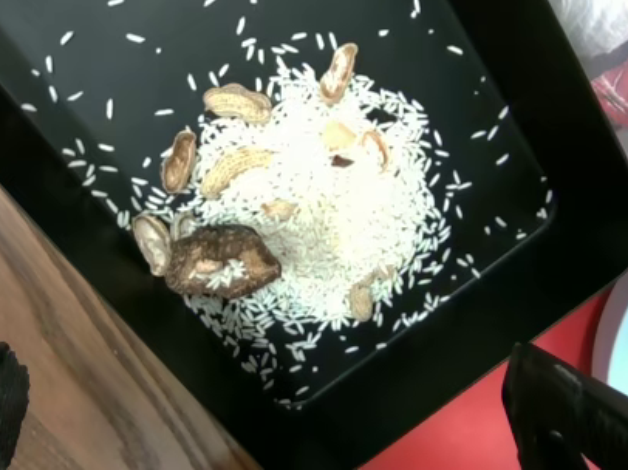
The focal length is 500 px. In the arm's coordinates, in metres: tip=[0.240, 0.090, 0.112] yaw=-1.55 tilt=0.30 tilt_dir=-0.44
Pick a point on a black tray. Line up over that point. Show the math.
Black tray: at (2, 53)
Where the gripper would land: (227, 230)
Offset right in the picture ≈ -0.085 m
Offset up in the picture ≈ 0.067 m
Picture right, in the arm's axes = (cos(yaw), sin(yaw)) = (cos(-1.55), sin(-1.55)) = (0.021, -1.000)
Picture up, in the arm's axes = (-sin(yaw), cos(yaw)) = (1.000, 0.021)
Move = offset right × picture right + offset up × picture up = -0.085 × (0.021, -1.000) + 0.067 × (1.000, 0.021) = (0.065, 0.086) m
Goal = tip + move = (0.240, 0.090) + (0.065, 0.086) = (0.305, 0.176) m
Length of the move = √(0.065² + 0.086²) = 0.108 m
Lined up before moving (within 0.02 m)? 0.108 ≥ 0.02, so no
